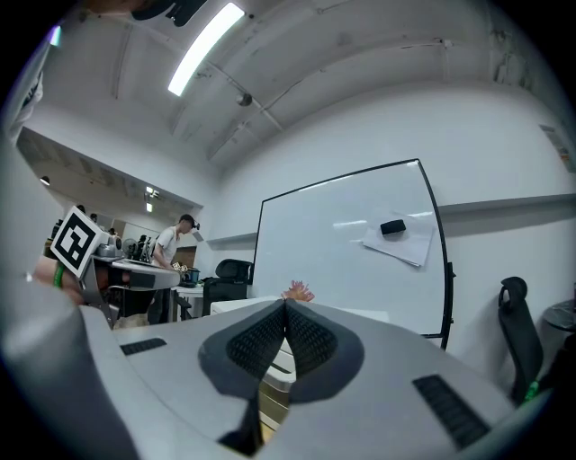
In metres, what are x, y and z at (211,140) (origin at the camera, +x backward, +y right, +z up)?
(-2.087, -1.449, 1.772)

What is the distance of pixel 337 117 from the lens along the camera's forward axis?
3.764 ft

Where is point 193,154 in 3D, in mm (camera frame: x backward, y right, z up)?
(-2086, -1837, 1538)

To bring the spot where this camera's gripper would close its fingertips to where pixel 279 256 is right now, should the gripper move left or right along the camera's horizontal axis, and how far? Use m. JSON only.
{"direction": "left", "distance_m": 0.052}

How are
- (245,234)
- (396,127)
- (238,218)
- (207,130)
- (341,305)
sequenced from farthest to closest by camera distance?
1. (207,130)
2. (238,218)
3. (245,234)
4. (396,127)
5. (341,305)

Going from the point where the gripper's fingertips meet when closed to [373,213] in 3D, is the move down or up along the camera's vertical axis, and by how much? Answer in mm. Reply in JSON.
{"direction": "up", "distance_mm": 155}

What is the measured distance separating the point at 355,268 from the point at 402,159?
80.1 centimetres

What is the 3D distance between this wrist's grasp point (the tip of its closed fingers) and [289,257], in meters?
0.761

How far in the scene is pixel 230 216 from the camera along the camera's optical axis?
182.1 centimetres

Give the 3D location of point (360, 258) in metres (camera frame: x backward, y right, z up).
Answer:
(-0.606, 0.351, -0.121)

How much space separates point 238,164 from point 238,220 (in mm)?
1277

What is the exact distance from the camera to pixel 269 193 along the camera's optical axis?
4.633 ft

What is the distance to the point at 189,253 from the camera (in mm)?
2593

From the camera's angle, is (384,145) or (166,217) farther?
(166,217)

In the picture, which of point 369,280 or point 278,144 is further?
point 278,144

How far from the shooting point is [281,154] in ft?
4.938

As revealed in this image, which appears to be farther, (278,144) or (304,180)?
(278,144)

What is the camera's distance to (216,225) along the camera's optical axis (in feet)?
6.747

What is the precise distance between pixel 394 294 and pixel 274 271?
0.699m

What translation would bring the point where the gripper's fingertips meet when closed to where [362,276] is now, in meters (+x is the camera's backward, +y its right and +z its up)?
(-0.471, 0.357, -0.150)

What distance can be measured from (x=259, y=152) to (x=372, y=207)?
6.228 ft

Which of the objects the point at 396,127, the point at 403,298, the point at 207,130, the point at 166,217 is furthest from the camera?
the point at 166,217

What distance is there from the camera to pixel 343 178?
30.52 inches

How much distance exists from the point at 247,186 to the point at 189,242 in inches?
78.44

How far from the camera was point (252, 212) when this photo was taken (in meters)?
1.510

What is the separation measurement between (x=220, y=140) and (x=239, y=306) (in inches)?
112.89

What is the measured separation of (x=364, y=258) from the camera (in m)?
0.596
